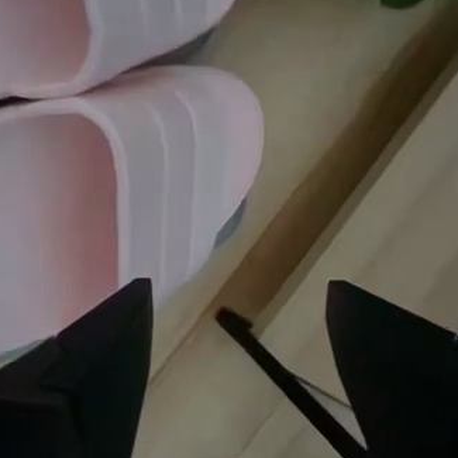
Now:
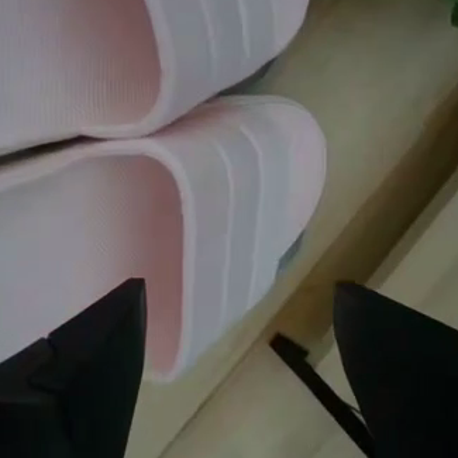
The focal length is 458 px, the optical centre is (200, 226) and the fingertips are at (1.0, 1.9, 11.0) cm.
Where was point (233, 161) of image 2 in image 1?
[167, 126]
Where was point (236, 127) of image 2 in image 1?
[170, 92]
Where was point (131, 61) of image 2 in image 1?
[59, 19]
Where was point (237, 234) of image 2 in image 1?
[173, 198]
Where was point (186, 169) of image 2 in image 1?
[119, 131]
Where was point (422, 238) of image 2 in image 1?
[356, 212]
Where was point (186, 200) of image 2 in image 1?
[119, 160]
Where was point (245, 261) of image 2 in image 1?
[183, 226]
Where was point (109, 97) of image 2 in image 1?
[37, 57]
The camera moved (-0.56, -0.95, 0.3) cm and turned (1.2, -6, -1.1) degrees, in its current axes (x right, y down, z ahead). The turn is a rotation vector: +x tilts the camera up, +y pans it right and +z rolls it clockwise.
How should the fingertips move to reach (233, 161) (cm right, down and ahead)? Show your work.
Same point in image 1: (167, 126)
Lens distortion: small
Without the rotation = (167, 126) rotated by (-1.2, 6, 1.1) degrees = (217, 136)
Parallax in y = 136 − 161 = -25 px
Pixels from centre = 136 − 226 = -90 px
Depth = (focal length × move down − pixels from centre × move ahead) ÷ parallax = (458 × (-0.95) − (-90) × 0.3) ÷ (-25) = (-435.1 − (-27)) ÷ (-25) = -408.1 ÷ (-25) = 16.3 cm
Right of the camera = (x − centre x) × depth ÷ focal length = (233 − 200) × 16.3 ÷ 458 = 1.2 cm
Down from the camera = (y − centre y) × depth ÷ focal length = (161 − 226) × 16.3 ÷ 458 = -2.3 cm
Offset = (right, down, depth) − fingertips = (1.2, -2.3, 16.3) − (1.0, 1.9, 11.0) = (0.2, -4.2, 5.3) cm
Would the fingertips close on that exact spot? no
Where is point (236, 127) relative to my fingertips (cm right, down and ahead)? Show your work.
Same point in image 1: (170, 92)
Lens distortion: small
Without the rotation = (170, 92) rotated by (-1.2, 6, 1.1) degrees = (221, 102)
Parallax in y = 102 − 127 = -25 px
Pixels from centre = 102 − 226 = -124 px
Depth = (focal length × move down − pixels from centre × move ahead) ÷ parallax = (458 × (-0.95) − (-124) × 0.3) ÷ (-25) = (-435.1 − (-37.2)) ÷ (-25) = -397.9 ÷ (-25) = 15.9 cm
Right of the camera = (x − centre x) × depth ÷ focal length = (236 − 200) × 15.9 ÷ 458 = 1.2 cm
Down from the camera = (y − centre y) × depth ÷ focal length = (127 − 226) × 15.9 ÷ 458 = -3.4 cm
Offset = (right, down, depth) − fingertips = (1.2, -3.4, 15.9) − (1.0, 1.9, 11.0) = (0.2, -5.3, 4.9) cm
Would the fingertips close on that exact spot? no
